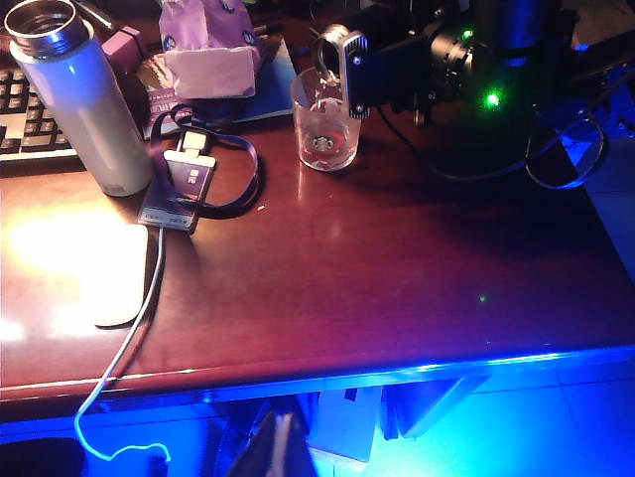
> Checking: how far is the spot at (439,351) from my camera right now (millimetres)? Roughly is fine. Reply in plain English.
Relative to the camera, the spot at (439,351) sits at a depth of 422 mm.
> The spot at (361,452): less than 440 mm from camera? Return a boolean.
false
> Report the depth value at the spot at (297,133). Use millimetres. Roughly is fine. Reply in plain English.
The estimated depth of the spot at (297,133) from the camera is 509 mm.
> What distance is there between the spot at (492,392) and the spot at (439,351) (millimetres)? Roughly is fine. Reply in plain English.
From the spot at (492,392) to the spot at (439,351) it is 983 mm.
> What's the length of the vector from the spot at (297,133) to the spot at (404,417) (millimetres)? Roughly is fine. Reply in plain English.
Taking depth into account, the spot at (297,133) and the spot at (404,417) are 863 mm apart.
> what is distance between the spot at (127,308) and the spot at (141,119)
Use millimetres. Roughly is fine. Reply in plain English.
The distance from the spot at (127,308) to the spot at (141,119) is 252 mm.
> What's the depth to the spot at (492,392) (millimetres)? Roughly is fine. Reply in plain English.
In this image, the depth of the spot at (492,392) is roughly 1276 mm.
